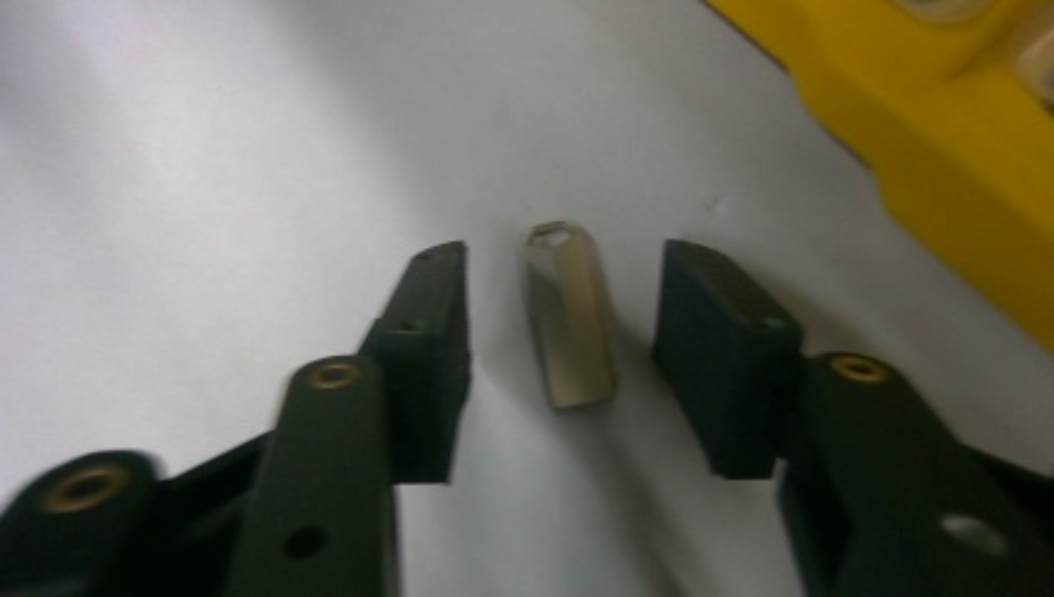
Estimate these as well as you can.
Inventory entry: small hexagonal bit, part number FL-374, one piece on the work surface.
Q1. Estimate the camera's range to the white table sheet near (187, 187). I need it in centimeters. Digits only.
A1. 13.6

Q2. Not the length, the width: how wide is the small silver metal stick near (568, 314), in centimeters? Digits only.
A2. 1.6

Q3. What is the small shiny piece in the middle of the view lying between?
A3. It is lying between the two black gripper fingers.

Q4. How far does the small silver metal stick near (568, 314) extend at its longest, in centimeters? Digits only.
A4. 3.9

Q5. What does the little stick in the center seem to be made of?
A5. Silvery metal

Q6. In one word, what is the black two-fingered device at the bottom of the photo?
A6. Gripper

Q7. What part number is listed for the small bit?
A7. The small bit is listed under part number FL-374.

